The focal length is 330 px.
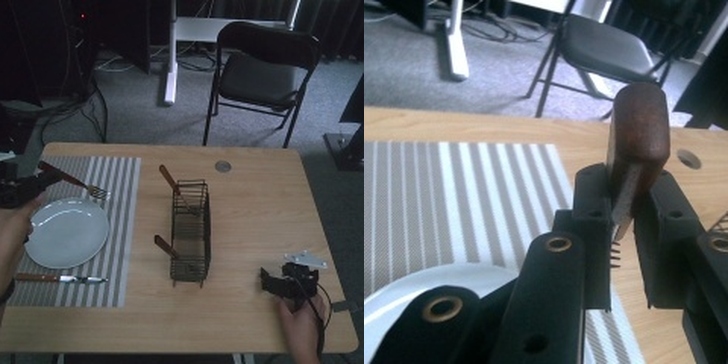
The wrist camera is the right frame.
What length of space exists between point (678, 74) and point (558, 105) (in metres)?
1.270

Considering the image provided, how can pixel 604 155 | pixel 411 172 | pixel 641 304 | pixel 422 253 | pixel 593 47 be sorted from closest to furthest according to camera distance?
pixel 422 253 → pixel 641 304 → pixel 411 172 → pixel 604 155 → pixel 593 47

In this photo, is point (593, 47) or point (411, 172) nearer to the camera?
point (411, 172)

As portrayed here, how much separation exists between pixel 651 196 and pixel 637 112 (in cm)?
2.4

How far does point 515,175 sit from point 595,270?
0.334 meters

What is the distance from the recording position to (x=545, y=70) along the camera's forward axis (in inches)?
71.50

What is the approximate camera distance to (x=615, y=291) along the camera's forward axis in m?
0.337

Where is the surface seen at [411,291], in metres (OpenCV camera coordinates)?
(-0.105, 0.088, 0.276)

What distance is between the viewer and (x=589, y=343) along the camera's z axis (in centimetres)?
29.5

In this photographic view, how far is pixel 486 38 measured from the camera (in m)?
1.865

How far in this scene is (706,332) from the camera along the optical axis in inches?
2.49

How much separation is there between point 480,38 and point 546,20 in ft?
1.739

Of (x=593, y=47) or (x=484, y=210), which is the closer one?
(x=484, y=210)

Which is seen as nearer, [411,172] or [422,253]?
[422,253]

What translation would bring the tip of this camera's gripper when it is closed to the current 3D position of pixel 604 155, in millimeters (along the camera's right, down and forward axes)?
(63, -46, 375)

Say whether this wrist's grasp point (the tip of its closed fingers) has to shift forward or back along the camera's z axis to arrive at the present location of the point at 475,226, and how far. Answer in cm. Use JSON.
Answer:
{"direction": "forward", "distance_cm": 23.5}

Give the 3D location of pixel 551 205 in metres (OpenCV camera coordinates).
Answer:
(0.008, 0.028, 0.392)

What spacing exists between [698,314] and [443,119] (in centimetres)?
41.8

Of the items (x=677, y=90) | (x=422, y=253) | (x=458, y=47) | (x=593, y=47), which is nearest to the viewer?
(x=422, y=253)

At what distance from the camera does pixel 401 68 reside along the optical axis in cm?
147.5

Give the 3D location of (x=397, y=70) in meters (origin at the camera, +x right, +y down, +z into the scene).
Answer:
(-0.613, -0.469, 1.463)

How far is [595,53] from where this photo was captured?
111.5cm

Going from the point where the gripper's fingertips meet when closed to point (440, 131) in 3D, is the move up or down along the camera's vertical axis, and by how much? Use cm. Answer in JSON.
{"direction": "up", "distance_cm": 6.9}

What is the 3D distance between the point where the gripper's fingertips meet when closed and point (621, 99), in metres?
0.044

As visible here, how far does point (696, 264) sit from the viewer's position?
2.57 inches

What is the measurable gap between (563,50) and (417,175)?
89.3 centimetres

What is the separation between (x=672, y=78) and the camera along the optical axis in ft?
7.488
